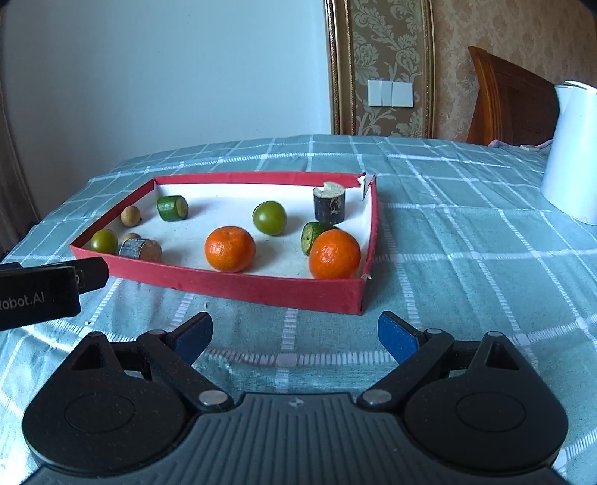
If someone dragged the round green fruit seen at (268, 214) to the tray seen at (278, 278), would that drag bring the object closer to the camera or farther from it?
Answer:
closer
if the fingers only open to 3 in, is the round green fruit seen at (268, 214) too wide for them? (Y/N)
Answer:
N
